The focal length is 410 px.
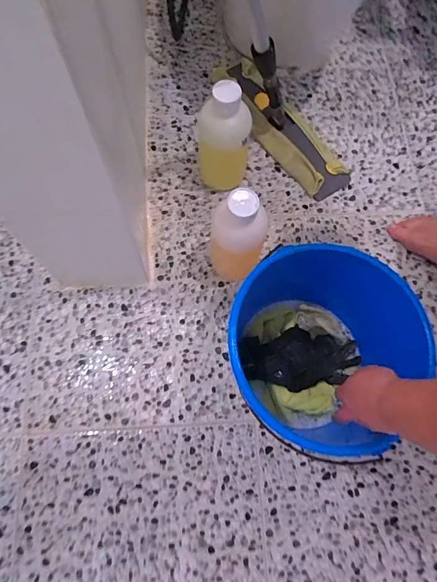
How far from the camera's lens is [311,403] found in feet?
2.13

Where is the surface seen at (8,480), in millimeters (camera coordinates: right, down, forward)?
(-348, 314, 676)

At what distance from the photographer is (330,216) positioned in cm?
84.4

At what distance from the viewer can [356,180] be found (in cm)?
87.9

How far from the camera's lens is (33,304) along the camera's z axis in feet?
2.54

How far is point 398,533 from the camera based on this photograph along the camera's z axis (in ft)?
2.19

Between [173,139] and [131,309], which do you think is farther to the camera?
[173,139]

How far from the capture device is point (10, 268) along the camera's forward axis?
31.30 inches

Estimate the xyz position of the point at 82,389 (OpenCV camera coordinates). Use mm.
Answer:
(-242, 176, 725)

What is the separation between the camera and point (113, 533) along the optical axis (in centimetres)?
65.4

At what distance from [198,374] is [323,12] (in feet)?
2.17

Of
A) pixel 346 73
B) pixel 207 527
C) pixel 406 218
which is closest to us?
pixel 207 527

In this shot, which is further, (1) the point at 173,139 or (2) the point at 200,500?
(1) the point at 173,139

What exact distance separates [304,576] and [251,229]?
1.806 ft

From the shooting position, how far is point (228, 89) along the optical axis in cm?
65.9

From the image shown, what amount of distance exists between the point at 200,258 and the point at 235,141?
0.23m

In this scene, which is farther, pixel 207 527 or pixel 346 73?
pixel 346 73

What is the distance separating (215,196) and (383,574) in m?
0.73

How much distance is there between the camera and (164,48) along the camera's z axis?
0.96 m

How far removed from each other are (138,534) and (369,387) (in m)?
0.47

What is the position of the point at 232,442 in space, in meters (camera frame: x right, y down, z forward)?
(0.024, 0.262, 0.705)

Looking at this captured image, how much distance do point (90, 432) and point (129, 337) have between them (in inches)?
6.95

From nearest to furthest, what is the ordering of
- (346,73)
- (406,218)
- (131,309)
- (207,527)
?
(207,527), (131,309), (406,218), (346,73)
